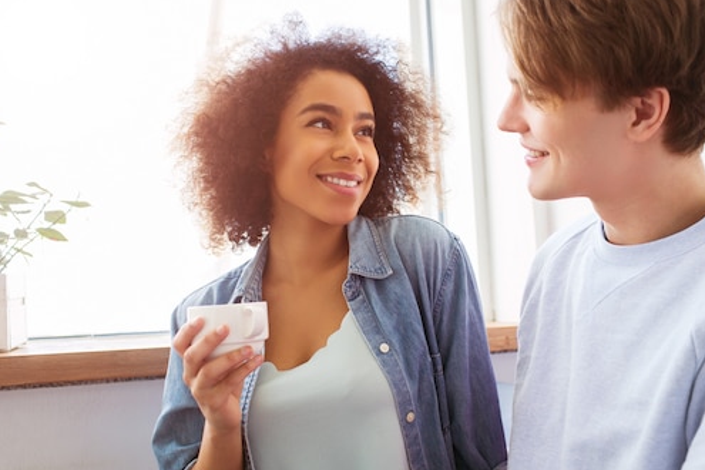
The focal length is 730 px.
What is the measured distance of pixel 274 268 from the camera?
4.08 feet

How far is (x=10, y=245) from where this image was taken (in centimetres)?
144

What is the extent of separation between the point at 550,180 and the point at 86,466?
965 millimetres

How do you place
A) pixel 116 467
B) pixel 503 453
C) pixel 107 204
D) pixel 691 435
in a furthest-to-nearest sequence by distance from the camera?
1. pixel 107 204
2. pixel 116 467
3. pixel 503 453
4. pixel 691 435

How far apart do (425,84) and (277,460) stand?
2.47 ft

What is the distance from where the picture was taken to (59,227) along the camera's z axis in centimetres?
159

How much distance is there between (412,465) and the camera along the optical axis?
3.43 feet

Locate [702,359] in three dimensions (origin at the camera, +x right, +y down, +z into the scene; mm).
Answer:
(344, 122, 696)

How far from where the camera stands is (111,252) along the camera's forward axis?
5.44 feet

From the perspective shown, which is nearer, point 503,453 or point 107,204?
point 503,453

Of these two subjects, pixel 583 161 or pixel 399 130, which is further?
pixel 399 130

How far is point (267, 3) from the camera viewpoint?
73.1 inches

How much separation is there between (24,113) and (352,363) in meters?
1.00

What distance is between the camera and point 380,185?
1332 millimetres

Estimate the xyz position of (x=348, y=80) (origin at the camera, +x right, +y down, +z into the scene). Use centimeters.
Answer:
(-1, -25, 120)

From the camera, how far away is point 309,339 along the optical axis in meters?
1.12

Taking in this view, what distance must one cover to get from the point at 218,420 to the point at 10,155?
2.96 ft

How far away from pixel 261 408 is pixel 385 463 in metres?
0.20

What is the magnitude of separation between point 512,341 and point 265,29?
80 centimetres

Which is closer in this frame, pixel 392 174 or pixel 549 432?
pixel 549 432

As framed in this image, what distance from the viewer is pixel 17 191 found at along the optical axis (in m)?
1.45

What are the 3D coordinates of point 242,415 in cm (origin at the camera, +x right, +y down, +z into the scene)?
(-16, 27, 108)

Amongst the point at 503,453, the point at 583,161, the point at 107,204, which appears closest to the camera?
the point at 583,161
